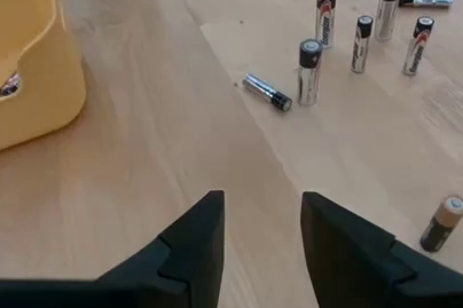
In the left-right direction, the yellow tray at (45, 92) is displaced from the claw by 0.135 m left.
The standing batteries at (308, 71) lies to the gripper's right.
Relative to the jaws, the side-to-side position of the battery at (441, 222) is 0.087 m right.
In the gripper's camera frame, the direction toward the standing batteries at (308, 71) is up.
For the fingertips to be even with the yellow tray at (45, 92), the arm must advance 0.146 m.
